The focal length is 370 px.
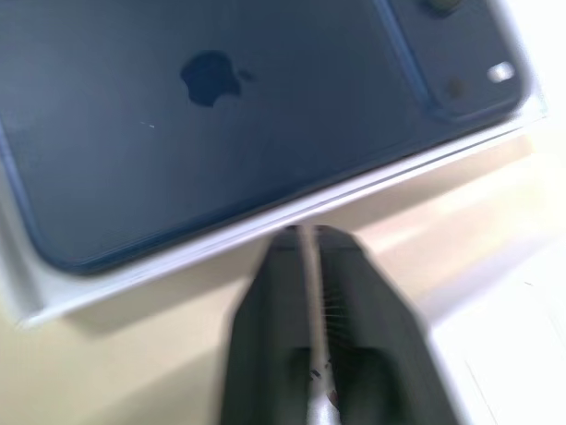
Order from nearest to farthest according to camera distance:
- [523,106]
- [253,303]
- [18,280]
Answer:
1. [253,303]
2. [18,280]
3. [523,106]

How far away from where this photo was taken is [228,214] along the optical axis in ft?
0.339

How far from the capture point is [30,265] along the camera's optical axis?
9.5cm

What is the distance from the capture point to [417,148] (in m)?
0.123

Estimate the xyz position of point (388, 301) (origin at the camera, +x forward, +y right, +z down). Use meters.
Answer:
(0.068, 0.020, 0.017)

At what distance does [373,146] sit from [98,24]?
0.091m

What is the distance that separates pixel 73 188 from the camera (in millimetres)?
97

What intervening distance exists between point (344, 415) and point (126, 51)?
4.26 inches

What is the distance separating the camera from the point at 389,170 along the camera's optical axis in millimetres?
123

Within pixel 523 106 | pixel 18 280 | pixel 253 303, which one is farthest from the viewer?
pixel 523 106

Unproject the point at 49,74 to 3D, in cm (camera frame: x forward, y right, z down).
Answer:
(10.0, -6.6, -3.9)

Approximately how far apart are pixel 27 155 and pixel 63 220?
0.065 ft

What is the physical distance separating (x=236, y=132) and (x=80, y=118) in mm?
43

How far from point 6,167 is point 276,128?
7.5 cm

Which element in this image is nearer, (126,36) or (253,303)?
(253,303)

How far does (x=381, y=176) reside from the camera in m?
0.122

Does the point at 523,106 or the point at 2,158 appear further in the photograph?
the point at 523,106

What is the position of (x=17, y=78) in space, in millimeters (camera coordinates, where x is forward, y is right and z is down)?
(98, -74, -37)

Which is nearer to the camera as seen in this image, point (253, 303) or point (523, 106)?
point (253, 303)

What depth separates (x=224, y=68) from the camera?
10.8 centimetres

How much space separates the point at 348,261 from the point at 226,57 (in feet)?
0.236

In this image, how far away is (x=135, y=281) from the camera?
9.9 centimetres

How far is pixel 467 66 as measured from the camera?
0.425ft
